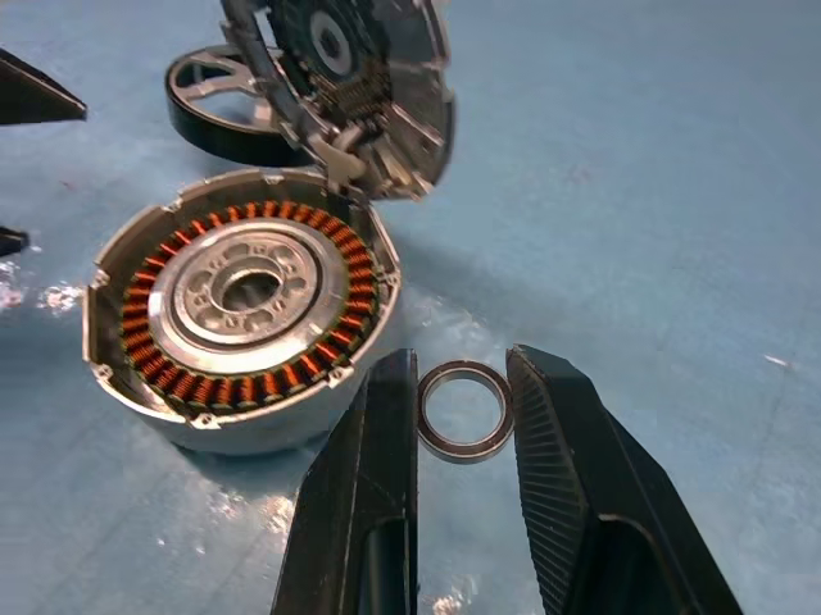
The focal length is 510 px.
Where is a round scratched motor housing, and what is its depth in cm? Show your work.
Pixel: (240, 314)
Opposite edges: (85, 311), (395, 311)
Size in the image = 395 − 85 = 310 px
Physical size ≈ 9.4 cm
Distance from the camera = focal length × physical size ÷ size in the image = 510 × 9.4 ÷ 310 = 15.5 cm
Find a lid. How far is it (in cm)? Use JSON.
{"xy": [354, 86], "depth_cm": 14.6}
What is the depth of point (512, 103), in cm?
26.3
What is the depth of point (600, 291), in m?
0.194
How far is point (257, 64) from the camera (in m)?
0.169
